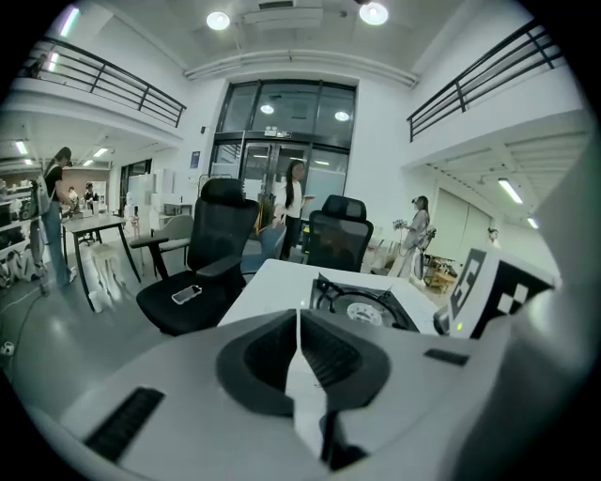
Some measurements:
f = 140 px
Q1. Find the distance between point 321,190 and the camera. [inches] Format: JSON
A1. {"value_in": 125.1}

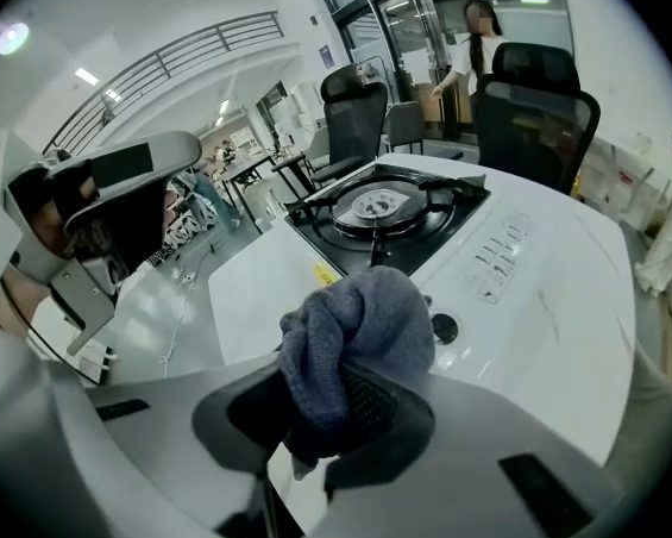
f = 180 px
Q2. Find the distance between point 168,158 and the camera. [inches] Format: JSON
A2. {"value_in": 3.0}

